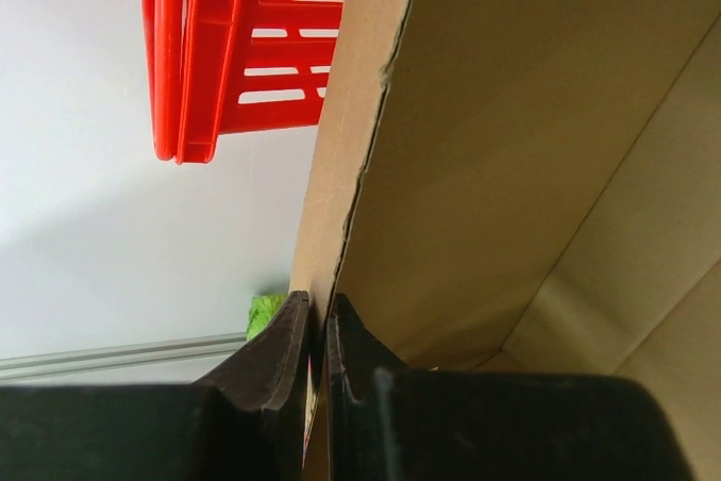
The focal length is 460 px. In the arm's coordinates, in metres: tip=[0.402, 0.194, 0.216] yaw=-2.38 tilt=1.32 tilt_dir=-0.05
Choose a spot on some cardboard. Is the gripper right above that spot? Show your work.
Cardboard: at (535, 226)
Where the gripper would land: (674, 273)
Error right in the image: about -0.033 m
Error up in the image: about 0.022 m
Image right, in the arm's axes = (cos(yaw), sin(yaw)) = (cos(-2.38), sin(-2.38)) = (-0.724, -0.690)
Image up, in the arm's axes = (-sin(yaw), cos(yaw)) = (0.690, -0.724)
Move = error right * image right + error up * image up = -0.033 * (-0.724, -0.690) + 0.022 * (0.690, -0.724) = (0.039, 0.007) m
New position = tip + move = (0.402, 0.194) + (0.039, 0.007) = (0.441, 0.201) m
Distance to move = sqrt(0.039^2 + 0.007^2) = 0.040 m
Lined up (within 0.02 m)? 0.040 >= 0.02, so no
